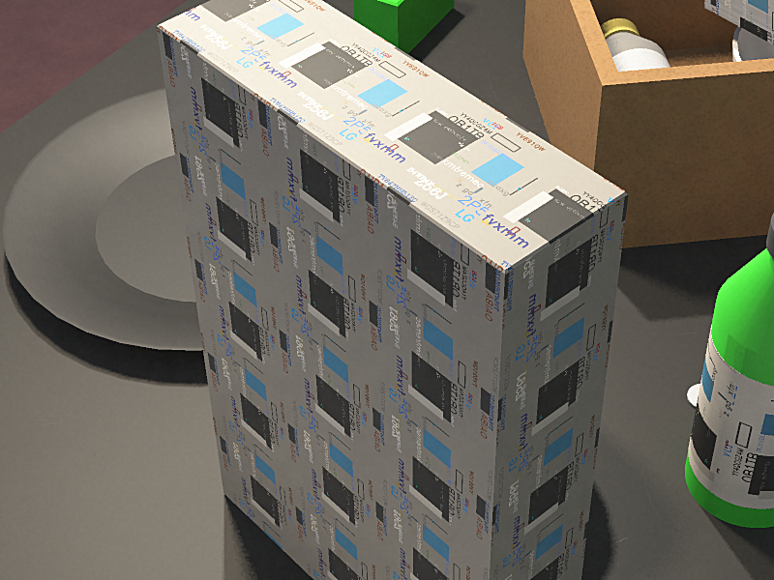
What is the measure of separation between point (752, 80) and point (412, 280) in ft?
1.227

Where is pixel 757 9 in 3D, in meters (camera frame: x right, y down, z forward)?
(0.222, -0.168, 0.908)

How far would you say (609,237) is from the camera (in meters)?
0.503

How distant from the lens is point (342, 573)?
69.3cm

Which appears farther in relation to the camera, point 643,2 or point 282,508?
point 643,2

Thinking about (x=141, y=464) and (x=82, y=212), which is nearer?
(x=141, y=464)

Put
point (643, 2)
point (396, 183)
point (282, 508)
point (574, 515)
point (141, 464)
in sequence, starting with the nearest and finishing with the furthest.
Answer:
point (396, 183), point (574, 515), point (282, 508), point (141, 464), point (643, 2)

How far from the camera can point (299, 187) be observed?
546 mm

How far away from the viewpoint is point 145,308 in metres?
0.850

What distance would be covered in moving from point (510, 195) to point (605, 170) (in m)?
0.366

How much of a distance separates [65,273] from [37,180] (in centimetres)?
8.4

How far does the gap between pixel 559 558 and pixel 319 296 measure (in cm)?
14.9

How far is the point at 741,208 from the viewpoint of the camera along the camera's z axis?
88.3 centimetres

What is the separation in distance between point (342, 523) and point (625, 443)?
188 mm

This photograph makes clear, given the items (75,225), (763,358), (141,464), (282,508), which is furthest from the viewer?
(75,225)

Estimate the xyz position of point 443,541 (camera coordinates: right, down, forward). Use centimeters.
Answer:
(2.2, 9.9, 59.6)

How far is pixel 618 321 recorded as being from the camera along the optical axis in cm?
85.0

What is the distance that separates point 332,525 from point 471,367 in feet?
0.616

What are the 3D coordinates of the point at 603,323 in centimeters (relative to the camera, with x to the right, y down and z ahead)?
(7.6, 1.2, 53.3)

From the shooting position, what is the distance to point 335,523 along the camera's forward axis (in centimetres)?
67.2

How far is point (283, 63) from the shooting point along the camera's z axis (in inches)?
21.71

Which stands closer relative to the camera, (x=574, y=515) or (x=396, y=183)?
(x=396, y=183)

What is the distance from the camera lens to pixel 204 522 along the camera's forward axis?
753 mm
